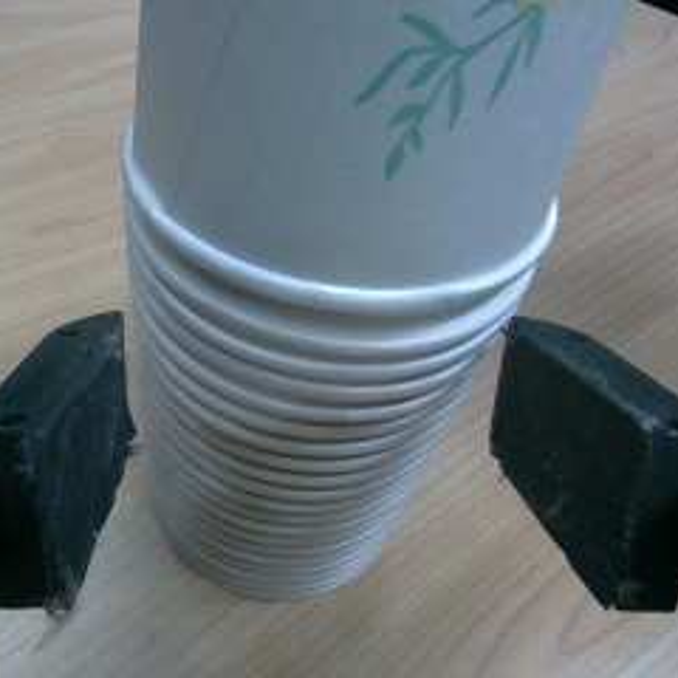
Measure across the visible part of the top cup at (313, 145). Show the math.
True span ≈ 5.3 cm
Edges: (134, 145), (574, 145)
Apparent span = 574 − 134 = 440 px
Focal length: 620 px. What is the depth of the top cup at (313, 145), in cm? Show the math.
Distance from the camera = focal length × true span ÷ apparent span = 620 × 5.3 ÷ 440 = 7.5 cm
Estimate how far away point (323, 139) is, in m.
0.072
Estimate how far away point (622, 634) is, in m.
0.157
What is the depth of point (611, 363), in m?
0.086
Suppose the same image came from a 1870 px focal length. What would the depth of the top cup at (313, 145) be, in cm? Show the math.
Distance from the camera = focal length × true span ÷ apparent span = 1870 × 5.3 ÷ 440 = 22.5 cm
